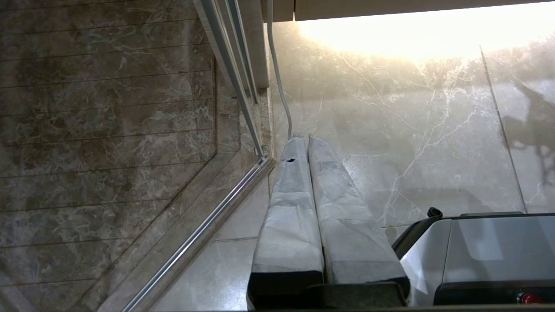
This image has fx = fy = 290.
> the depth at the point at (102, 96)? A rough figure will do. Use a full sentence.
The camera is separated from the point at (102, 96) by 69 centimeters.
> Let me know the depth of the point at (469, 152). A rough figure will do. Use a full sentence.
From the look of it, the point at (469, 152) is 66 centimeters from the camera.
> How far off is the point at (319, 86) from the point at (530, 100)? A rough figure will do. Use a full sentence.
The segment joining the point at (530, 100) and the point at (319, 86) has a length of 51 centimeters.
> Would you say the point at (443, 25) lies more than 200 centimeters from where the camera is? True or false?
false
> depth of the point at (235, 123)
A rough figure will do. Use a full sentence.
From the lens, the point at (235, 123) is about 67 centimeters away.
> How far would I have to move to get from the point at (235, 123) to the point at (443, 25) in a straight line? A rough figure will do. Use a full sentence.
The vector from the point at (235, 123) to the point at (443, 25) has a length of 60 centimeters.
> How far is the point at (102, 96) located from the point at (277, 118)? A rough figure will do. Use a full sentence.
The segment joining the point at (102, 96) and the point at (277, 118) has a length of 42 centimeters.
